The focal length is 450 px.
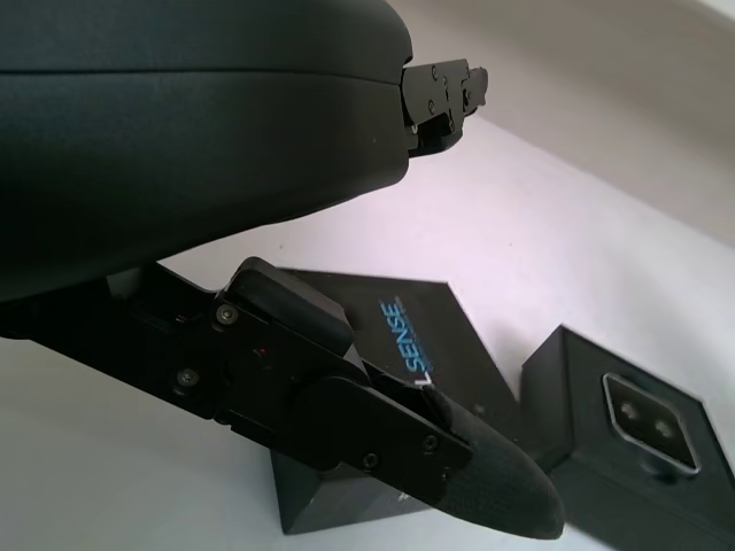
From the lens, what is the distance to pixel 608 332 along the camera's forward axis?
0.947 feet

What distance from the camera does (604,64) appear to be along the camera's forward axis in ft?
1.460

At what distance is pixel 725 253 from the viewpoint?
459 millimetres

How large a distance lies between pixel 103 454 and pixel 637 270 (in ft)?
1.249

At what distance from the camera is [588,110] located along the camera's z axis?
470 millimetres

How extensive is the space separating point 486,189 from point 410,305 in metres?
0.204

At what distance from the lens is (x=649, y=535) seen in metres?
0.177

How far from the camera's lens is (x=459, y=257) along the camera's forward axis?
0.285 metres

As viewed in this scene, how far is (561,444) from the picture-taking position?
0.168m

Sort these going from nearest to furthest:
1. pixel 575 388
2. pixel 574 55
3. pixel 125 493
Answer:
pixel 125 493 → pixel 575 388 → pixel 574 55

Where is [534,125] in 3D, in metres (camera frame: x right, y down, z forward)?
(0.182, -0.158, 0.486)

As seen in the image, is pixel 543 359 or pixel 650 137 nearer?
pixel 543 359

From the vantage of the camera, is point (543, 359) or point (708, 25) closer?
point (543, 359)

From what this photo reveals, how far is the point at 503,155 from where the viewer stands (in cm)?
41.8

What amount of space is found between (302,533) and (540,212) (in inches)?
12.02

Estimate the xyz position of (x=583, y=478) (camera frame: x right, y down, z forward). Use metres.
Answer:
(0.083, 0.079, 0.170)

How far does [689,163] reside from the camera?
48.4cm

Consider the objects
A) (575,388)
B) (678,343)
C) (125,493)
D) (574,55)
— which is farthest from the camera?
(574,55)

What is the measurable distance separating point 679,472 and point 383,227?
7.30 inches

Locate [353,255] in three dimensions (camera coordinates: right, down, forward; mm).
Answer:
(-7, -9, 249)

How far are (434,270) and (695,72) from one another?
15.10 inches

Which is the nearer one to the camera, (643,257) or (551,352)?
(551,352)

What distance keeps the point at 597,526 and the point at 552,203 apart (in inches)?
10.68
